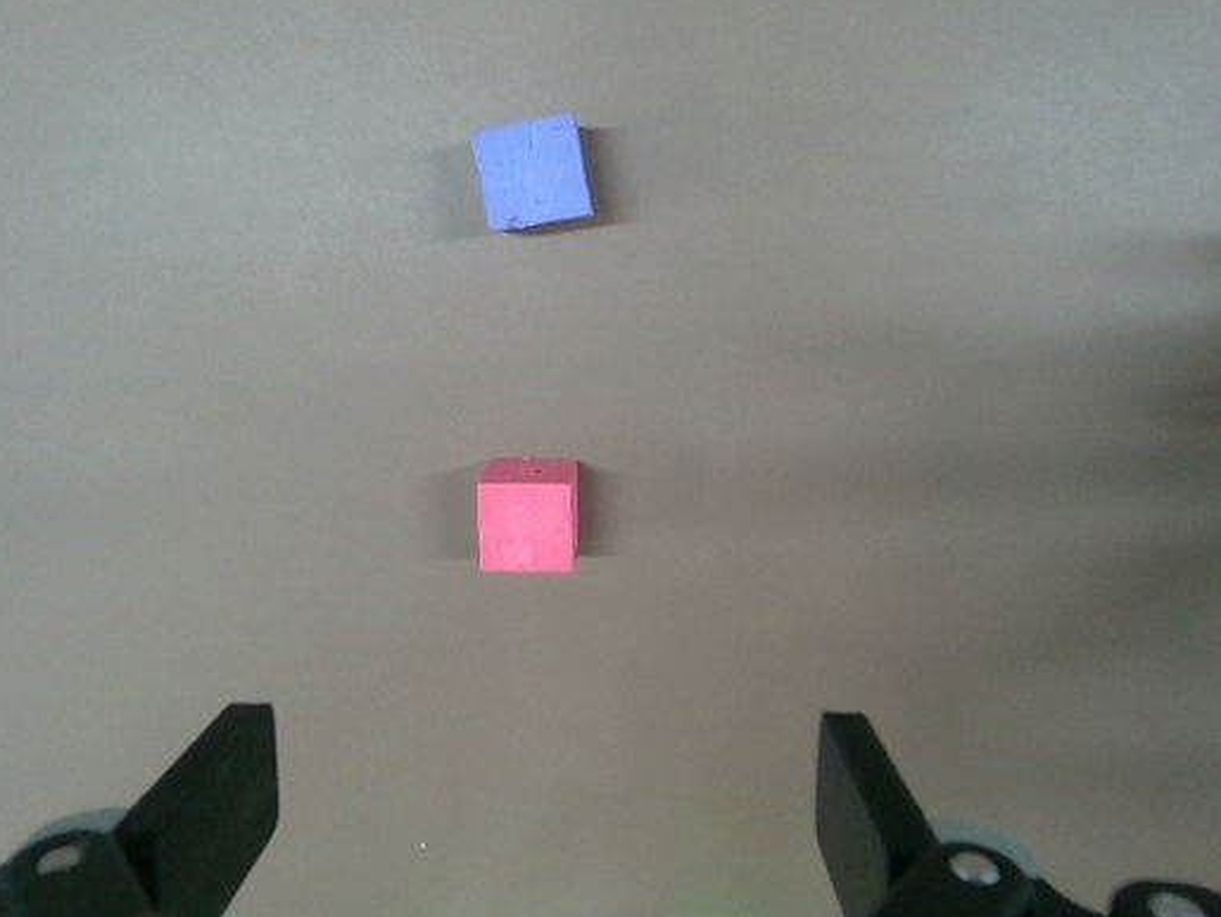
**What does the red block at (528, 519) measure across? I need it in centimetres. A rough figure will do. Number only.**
6

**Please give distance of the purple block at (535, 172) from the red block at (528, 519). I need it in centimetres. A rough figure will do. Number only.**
21

